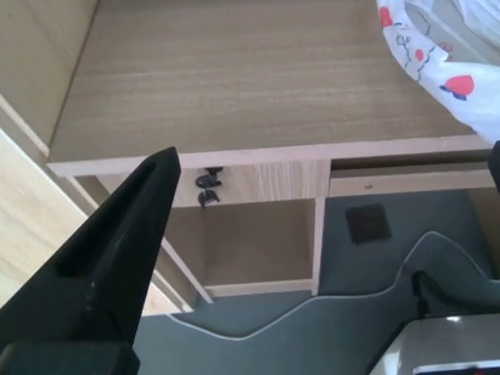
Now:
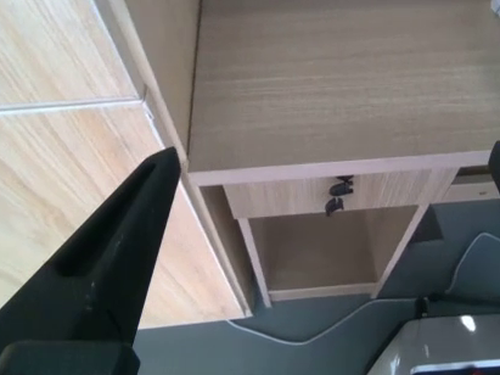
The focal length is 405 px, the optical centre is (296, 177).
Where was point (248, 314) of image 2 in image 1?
[187, 309]
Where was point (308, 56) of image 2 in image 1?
[188, 51]
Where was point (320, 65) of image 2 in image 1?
[198, 60]
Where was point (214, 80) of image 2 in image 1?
[92, 75]
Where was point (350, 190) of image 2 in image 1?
[218, 182]
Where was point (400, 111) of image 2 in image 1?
[265, 104]
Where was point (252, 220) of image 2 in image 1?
hidden
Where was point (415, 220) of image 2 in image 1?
[318, 216]
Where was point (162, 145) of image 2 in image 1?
[6, 135]
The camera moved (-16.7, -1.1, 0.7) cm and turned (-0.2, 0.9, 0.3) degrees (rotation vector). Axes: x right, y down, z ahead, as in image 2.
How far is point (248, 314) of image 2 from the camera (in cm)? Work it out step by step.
In image 1: (187, 309)
Lens distortion: small
Corrected for the turn = (187, 309) rotated by (0.2, -0.9, -0.3) degrees = (181, 309)
Parallax in x = 181 - 248 = -67 px
Pixels from centre = 181 - 296 = -115 px
Depth = (focal length · move right - pixels from centre · move ahead) / parallax = (405 · (-16.7) - (-115) · 0.7) / (-67) = (-6763.5 - (-80.5)) / (-67) = -6683 / (-67) = 99.7 cm
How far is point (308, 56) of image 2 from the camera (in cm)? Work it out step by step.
In image 1: (188, 51)
Lens distortion: small
Corrected for the turn = (188, 51) rotated by (0.2, -0.9, -0.3) degrees = (180, 49)
Parallax in x = 180 - 308 = -128 px
Pixels from centre = 180 - 296 = -116 px
Depth = (focal length · move right - pixels from centre · move ahead) / parallax = (405 · (-16.7) - (-116) · 0.7) / (-128) = (-6763.5 - (-81.2)) / (-128) = -6682.3 / (-128) = 52.2 cm
